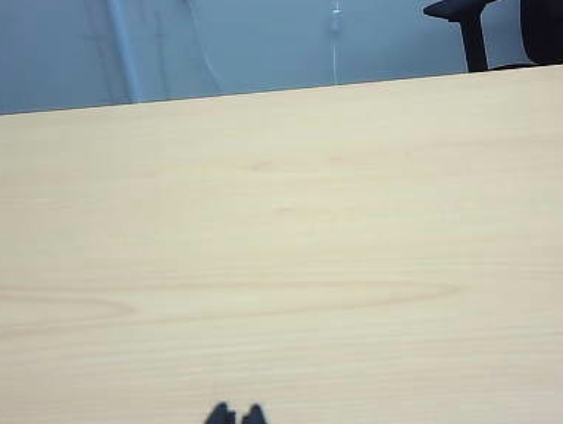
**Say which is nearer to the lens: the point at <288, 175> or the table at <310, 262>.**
The table at <310, 262>.

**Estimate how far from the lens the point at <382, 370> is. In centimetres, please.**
Around 33.8cm.

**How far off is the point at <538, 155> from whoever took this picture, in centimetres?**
Around 51.9cm.

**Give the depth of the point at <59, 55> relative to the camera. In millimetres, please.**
Around 1930mm.

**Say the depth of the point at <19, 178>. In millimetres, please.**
Around 607mm.

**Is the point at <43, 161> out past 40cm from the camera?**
Yes.

